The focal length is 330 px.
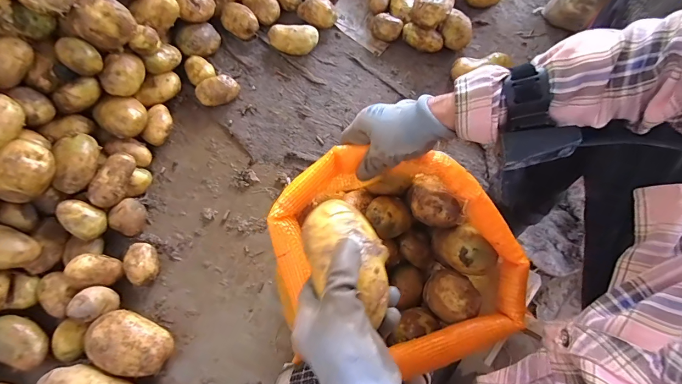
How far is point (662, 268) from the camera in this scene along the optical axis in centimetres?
28.5

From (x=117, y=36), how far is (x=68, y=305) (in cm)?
43.4

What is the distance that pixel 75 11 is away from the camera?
51.5cm

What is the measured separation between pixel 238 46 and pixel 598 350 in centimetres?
79.6

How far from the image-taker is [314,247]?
1.044 feet

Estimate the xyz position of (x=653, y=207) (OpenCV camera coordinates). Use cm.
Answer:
(29.7, 1.5, 31.8)

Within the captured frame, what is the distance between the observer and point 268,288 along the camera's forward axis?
601 millimetres

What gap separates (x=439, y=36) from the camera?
0.731 meters

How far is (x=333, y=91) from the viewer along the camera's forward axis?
727 mm

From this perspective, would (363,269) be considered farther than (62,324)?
No

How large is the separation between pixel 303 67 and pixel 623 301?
670 millimetres

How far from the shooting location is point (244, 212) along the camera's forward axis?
0.643 meters

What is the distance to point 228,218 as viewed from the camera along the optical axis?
2.090ft

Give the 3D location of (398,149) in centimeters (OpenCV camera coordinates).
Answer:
(6.4, -4.7, 37.1)

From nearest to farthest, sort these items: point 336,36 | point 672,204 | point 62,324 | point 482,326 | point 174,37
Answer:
point 672,204 → point 482,326 → point 62,324 → point 174,37 → point 336,36

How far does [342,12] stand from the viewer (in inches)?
31.36

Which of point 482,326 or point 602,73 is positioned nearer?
point 602,73

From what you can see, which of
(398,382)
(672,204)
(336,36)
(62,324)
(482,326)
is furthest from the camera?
(336,36)

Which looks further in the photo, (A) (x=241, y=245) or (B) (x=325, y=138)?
(B) (x=325, y=138)

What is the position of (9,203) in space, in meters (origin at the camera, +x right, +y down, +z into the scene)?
(-0.521, 0.018, 0.525)

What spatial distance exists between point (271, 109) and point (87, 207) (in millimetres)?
373

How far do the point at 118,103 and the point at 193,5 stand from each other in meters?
0.250

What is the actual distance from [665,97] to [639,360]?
20.2cm
